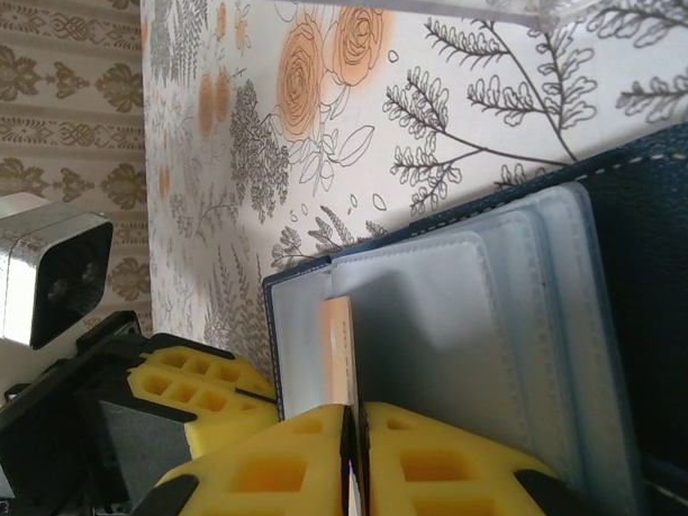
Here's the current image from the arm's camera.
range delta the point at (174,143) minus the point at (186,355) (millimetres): 191
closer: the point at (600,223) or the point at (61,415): point at (600,223)
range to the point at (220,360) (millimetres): 198
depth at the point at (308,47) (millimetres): 150
